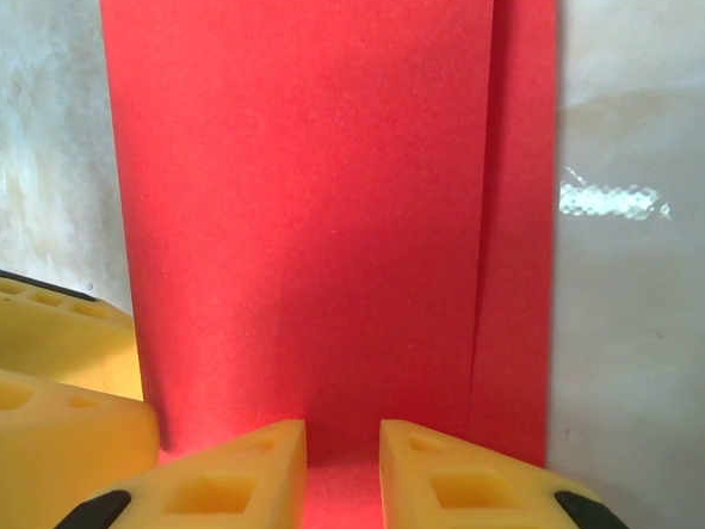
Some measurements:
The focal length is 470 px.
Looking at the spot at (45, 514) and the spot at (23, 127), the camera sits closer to the spot at (45, 514).
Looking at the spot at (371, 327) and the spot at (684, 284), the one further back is the spot at (371, 327).
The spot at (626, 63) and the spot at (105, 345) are 12.8 cm apart.
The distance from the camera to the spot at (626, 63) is 6.9 cm.
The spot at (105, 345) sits 12.1 cm from the camera.
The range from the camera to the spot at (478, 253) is 8.3 cm.
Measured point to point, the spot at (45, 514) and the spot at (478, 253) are 8.4 cm apart.
